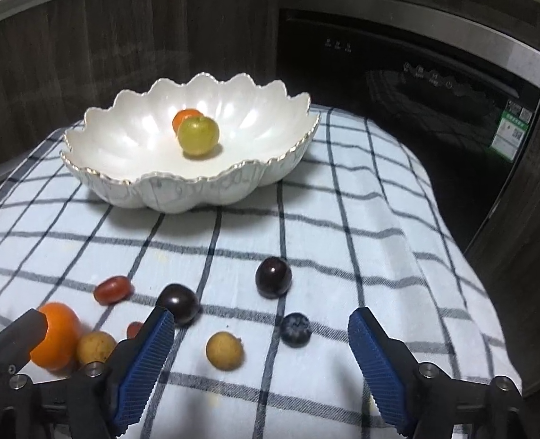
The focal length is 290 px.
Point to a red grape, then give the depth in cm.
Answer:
[112,289], 18.2 cm

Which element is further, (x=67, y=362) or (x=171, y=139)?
(x=171, y=139)

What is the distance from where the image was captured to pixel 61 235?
9.14 inches

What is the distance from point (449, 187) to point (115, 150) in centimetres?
51.3

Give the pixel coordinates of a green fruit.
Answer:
(198,135)

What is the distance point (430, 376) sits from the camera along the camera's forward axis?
0.221 ft

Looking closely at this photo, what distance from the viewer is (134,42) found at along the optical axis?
1.582 ft

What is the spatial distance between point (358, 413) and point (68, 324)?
18.1 centimetres

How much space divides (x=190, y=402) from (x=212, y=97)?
385mm

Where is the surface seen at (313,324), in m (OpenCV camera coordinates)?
(0.029, 0.069, 0.184)

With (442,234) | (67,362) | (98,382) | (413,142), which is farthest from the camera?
(413,142)

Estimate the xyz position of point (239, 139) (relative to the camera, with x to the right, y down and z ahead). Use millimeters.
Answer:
(-39, -103, 366)

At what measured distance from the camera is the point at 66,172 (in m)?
0.311

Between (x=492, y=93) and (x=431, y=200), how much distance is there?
0.211 metres

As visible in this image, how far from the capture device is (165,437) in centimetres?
12.0

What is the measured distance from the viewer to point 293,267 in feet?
0.724

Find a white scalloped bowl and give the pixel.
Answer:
(105, 169)

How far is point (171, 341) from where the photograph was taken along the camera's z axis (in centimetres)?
11.0

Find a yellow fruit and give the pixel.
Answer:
[224, 350]

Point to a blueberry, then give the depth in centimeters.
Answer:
(295,329), 16.9 centimeters

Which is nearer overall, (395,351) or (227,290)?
(395,351)

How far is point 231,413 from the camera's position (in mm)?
137
